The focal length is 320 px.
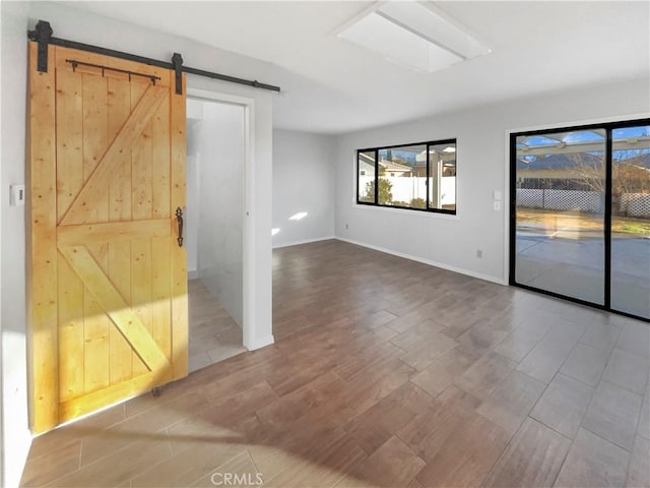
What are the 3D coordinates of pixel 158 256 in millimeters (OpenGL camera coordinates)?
(-1163, -89, -2207)

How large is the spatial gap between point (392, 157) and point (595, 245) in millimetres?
3894

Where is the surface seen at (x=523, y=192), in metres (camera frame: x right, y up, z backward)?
(2.76, 0.71, -4.38)

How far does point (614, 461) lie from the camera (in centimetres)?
166

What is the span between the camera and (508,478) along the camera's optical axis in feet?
5.11

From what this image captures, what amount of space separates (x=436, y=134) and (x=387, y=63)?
2863 mm

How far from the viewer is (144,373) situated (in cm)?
221

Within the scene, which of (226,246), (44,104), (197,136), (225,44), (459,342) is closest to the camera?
(44,104)

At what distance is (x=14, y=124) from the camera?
160 cm

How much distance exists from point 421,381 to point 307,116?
453cm

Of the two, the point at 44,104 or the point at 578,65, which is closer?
the point at 44,104

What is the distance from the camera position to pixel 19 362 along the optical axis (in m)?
1.65

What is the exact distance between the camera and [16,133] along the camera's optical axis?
64.4 inches

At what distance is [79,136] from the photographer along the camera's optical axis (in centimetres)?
187

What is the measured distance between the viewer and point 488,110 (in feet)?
15.2

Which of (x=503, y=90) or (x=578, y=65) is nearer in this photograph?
(x=578, y=65)

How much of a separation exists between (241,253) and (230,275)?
531 mm

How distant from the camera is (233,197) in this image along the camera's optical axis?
10.6 ft

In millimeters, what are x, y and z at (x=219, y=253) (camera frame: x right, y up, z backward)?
(-1278, -117, -3830)

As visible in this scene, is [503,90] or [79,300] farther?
[503,90]

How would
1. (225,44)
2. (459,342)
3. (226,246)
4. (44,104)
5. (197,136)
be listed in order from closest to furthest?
(44,104), (225,44), (459,342), (226,246), (197,136)

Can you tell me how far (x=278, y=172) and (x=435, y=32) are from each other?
16.6ft

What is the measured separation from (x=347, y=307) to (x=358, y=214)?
3.91 metres
